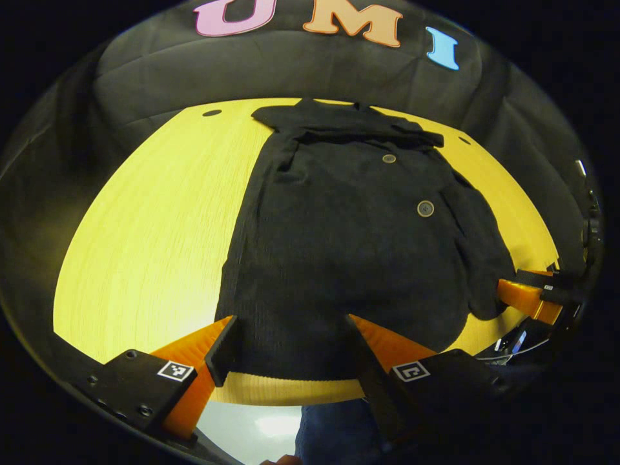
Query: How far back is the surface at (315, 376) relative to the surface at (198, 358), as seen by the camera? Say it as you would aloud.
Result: four centimetres
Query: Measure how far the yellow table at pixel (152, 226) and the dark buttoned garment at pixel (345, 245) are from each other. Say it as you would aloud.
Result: twenty centimetres
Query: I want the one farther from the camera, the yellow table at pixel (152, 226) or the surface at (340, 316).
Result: the yellow table at pixel (152, 226)
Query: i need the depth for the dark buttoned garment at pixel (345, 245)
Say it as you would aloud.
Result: eighteen centimetres
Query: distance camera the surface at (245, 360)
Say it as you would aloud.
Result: eleven centimetres
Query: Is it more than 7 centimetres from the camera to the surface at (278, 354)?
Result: yes
